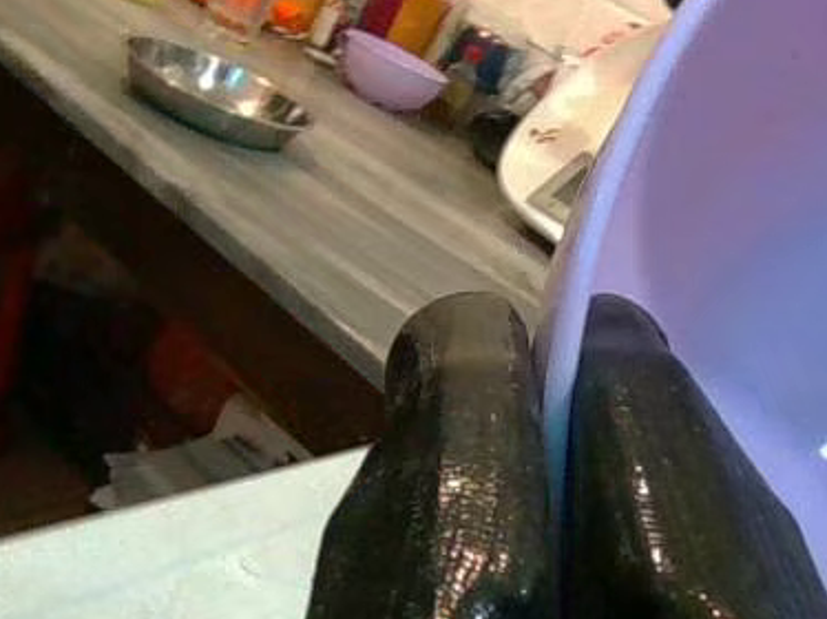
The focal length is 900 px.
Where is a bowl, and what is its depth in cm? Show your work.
Pixel: (388, 76)
Edges: (343, 51), (430, 100)
Size in pixels = sqrt((430 - 343)^2 + (100 - 51)^2) = 100 px
Actual size ≈ 11.9 cm
Depth = focal length * actual size / size in pixels = 900 * 11.9 / 100 = 107.1 cm
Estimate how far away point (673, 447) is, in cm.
6.7
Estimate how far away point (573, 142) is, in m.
0.912
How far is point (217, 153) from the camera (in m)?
0.654
